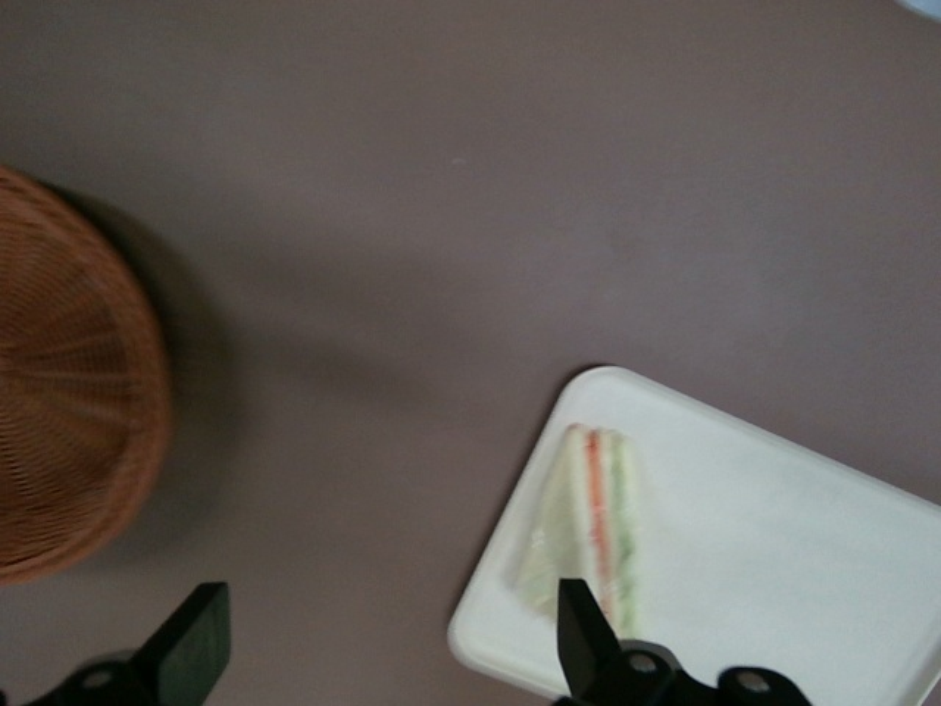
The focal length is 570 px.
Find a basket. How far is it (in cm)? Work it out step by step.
Location: (83, 356)
Edge pixels: (85, 219), (85, 556)
Apparent span = 556 - 219 = 337 px
Physical span: about 22.4 cm
Distance from the camera = focal length * physical span / apparent span = 570 * 22.4 / 337 = 37.9 cm
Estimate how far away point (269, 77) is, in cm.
38.3
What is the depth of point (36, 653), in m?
0.451
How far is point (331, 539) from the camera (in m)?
0.438
